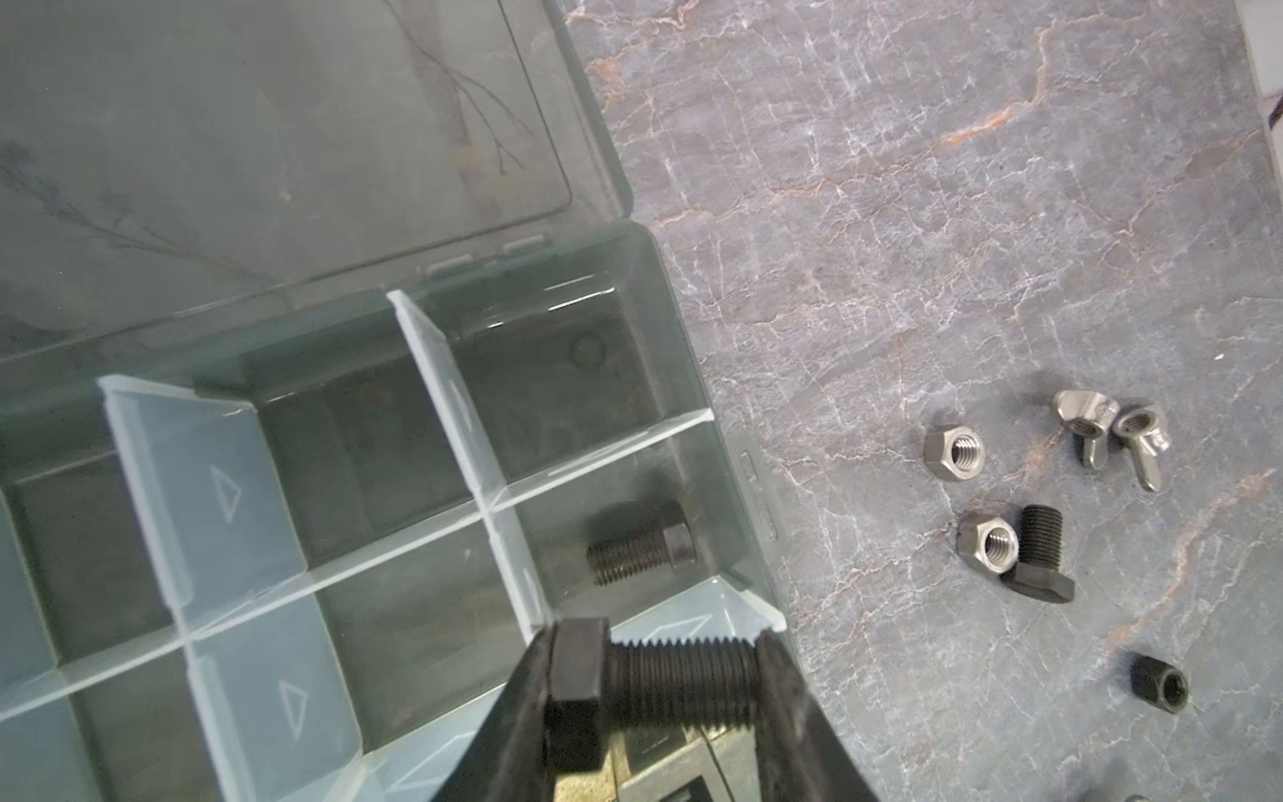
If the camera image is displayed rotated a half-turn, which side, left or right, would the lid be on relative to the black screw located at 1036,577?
Right

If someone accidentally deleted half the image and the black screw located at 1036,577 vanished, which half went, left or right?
Right

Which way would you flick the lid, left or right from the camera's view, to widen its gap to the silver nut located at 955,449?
Left

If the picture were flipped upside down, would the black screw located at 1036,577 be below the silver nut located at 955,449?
No

